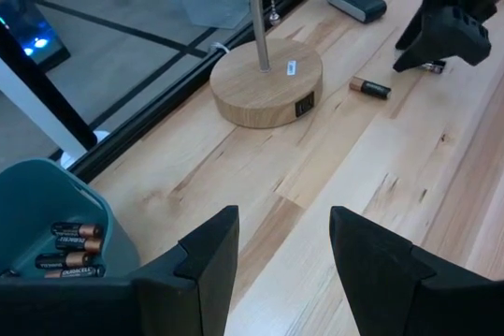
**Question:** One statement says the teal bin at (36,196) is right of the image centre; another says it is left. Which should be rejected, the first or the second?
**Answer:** the first

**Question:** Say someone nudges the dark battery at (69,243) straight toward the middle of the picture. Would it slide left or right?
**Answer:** right

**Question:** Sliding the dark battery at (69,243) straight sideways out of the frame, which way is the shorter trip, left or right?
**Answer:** left

